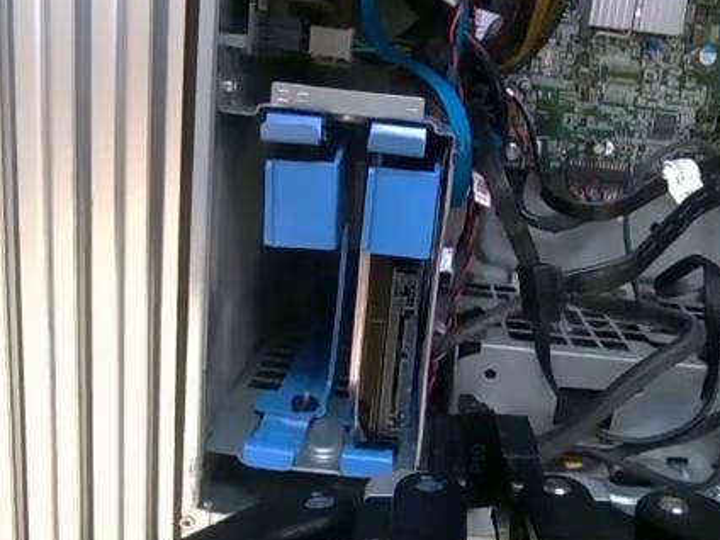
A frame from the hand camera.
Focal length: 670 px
### which is nearer, the point at [627, 182] or the point at [78, 187]
The point at [627, 182]

### which is nearer, the point at [262, 214] or the point at [141, 189]
The point at [262, 214]

### which is nearer, the point at [58, 360] or the point at [41, 38]
The point at [58, 360]

### Where along the depth axis is the point at [19, 17], counting from the camera? Roughly is fine.
0.35 m

